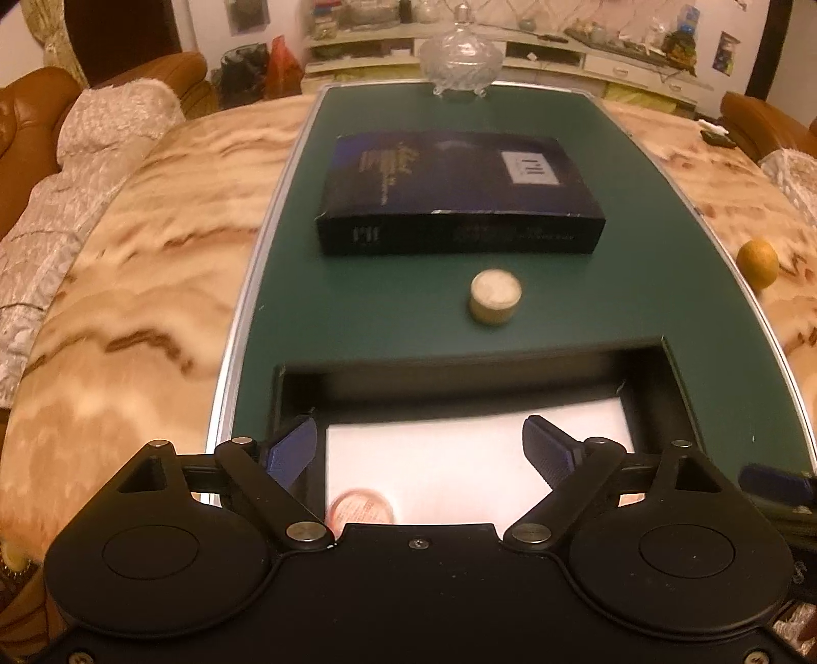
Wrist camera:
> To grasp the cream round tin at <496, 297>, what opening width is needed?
roughly 4.2cm
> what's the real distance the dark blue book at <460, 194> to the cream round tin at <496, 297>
Roughly 11.0cm.
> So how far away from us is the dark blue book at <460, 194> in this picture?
I'd estimate 34.4cm.
